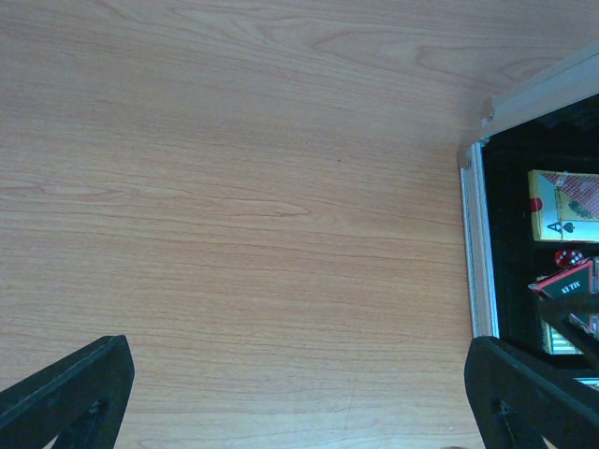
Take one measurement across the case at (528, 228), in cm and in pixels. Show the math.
Real span ≈ 21.5 cm
Edge pixels: (528, 80), (528, 345)
Span in pixels = 345 - 80 = 265 px
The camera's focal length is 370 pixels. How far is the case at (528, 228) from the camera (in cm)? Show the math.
Depth = focal length × real span / span in pixels = 370 × 21.5 / 265 = 30.0 cm
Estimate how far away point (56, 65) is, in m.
0.316
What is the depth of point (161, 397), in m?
0.281
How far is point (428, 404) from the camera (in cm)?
30.7
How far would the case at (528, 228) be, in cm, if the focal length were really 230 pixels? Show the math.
Depth = focal length × real span / span in pixels = 230 × 21.5 / 265 = 18.7 cm
